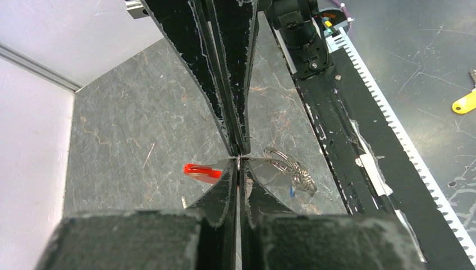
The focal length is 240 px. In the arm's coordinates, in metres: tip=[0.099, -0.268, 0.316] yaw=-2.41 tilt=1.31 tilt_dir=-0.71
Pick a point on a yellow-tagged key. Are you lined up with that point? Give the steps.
Yellow-tagged key: pixel (463, 102)
Where the gripper would land if lowered vertically: (320, 209)
Error right in the image ≈ 0.231 m
Error up in the image ≈ 0.145 m
Image right, in the arm's axes = (cos(yaw), sin(yaw)) = (cos(-2.41), sin(-2.41)) = (-0.744, -0.668)
Image up, in the arm's axes = (-sin(yaw), cos(yaw)) = (0.668, -0.744)
Move = error right × image right + error up × image up = 0.231 × (-0.744, -0.668) + 0.145 × (0.668, -0.744) = (-0.075, -0.262) m
Target = tip + move = (0.099, -0.268) + (-0.075, -0.262) = (0.024, -0.530) m
Length of the move = √((-0.075)² + (-0.262)²) = 0.273 m
Lined up (within 0.02 m)? 0.273 ≥ 0.02, so no
